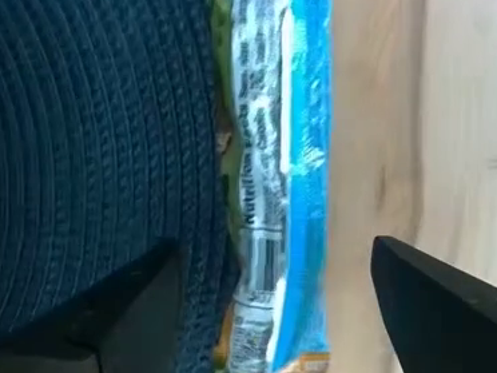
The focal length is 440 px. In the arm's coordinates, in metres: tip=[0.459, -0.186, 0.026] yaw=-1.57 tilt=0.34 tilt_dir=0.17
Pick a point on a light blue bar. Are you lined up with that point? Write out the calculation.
Light blue bar: at (278, 175)
Spot straight below the gripper: (288, 259)
Gap right in the picture ≈ -0.002 m
Gap up in the picture ≈ 0.021 m
Picture right, in the arm's axes = (cos(yaw), sin(yaw)) = (cos(-1.57), sin(-1.57)) = (0.001, -1.000)
Picture up, in the arm's axes = (-sin(yaw), cos(yaw)) = (1.000, 0.001)
Move = gap right · picture right + gap up · picture up = -0.002 · (0.001, -1.000) + 0.021 · (1.000, 0.001) = (0.021, 0.002) m
Target = tip + move = (0.459, -0.186) + (0.021, 0.002) = (0.480, -0.184) m
Length of the move = √(0.021² + 0.002²) = 0.021 m
Lined up (within 0.02 m)? 0.021 ≥ 0.02, so no
